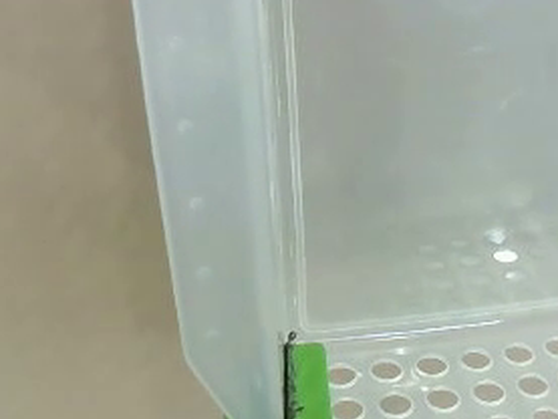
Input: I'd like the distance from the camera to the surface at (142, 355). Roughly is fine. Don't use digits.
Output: Nine inches
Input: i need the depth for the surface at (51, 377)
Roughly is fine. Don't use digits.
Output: Nine inches
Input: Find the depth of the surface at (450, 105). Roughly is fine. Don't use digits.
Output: Seven inches
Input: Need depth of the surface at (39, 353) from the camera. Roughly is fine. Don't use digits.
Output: Nine inches
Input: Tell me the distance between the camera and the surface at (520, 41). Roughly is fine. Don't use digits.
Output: Seven inches
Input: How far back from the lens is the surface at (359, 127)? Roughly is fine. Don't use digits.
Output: Seven inches
